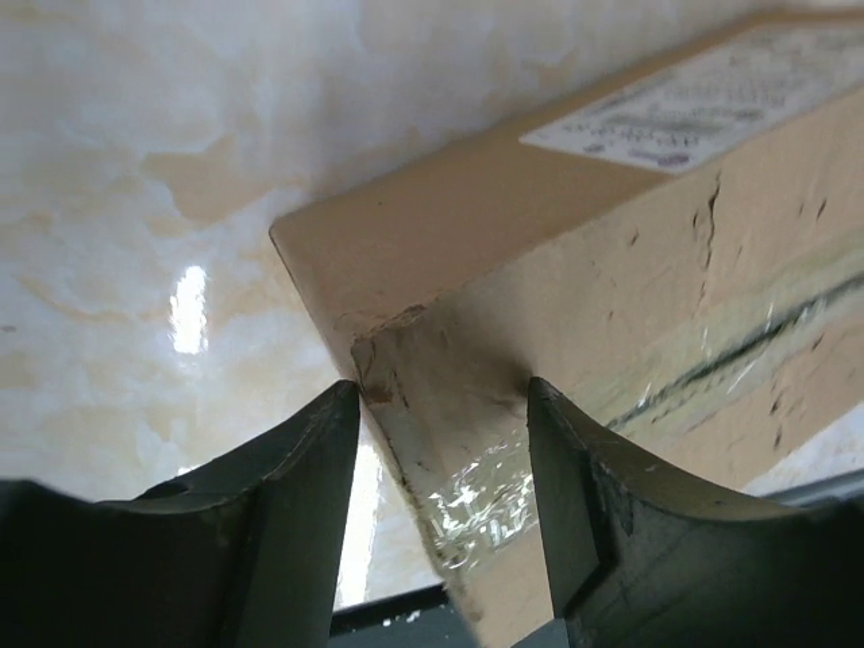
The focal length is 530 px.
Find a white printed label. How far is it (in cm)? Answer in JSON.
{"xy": [682, 115], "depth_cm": 18.1}
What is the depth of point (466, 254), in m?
0.141
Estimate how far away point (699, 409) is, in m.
0.195
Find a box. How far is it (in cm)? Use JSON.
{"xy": [643, 243], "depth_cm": 14.9}
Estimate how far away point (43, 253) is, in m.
0.175
